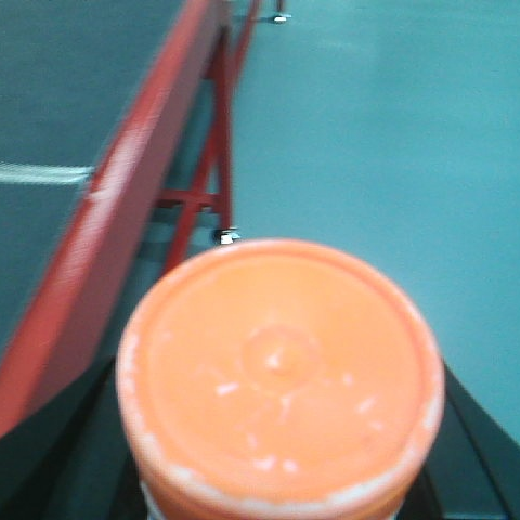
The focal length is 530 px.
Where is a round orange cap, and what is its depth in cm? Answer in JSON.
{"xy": [280, 373], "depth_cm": 8.6}
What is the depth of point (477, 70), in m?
2.181
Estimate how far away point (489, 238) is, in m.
1.568
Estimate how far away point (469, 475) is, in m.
0.083
